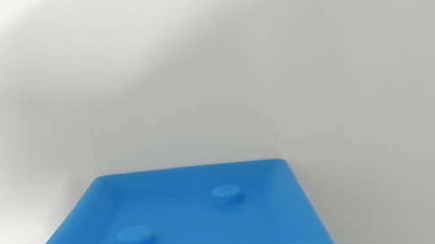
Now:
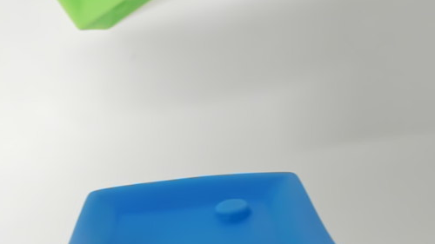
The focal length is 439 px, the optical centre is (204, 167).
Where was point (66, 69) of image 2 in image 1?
out of view
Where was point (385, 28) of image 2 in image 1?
out of view
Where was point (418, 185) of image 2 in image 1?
out of view
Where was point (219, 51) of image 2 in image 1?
out of view
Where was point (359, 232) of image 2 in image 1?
[434, 168]
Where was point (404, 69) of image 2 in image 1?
out of view
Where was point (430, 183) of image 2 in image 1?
out of view
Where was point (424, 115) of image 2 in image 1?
out of view
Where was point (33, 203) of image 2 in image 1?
out of view
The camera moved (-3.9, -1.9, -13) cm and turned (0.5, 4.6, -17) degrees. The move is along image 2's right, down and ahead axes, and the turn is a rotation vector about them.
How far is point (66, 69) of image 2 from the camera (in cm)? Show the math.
Same point in image 1: out of view, so can't triangulate
Depth by eye ≈ 23.0 cm
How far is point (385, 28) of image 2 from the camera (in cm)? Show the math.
Same point in image 1: out of view, so can't triangulate
Depth by eye ≈ 22.2 cm
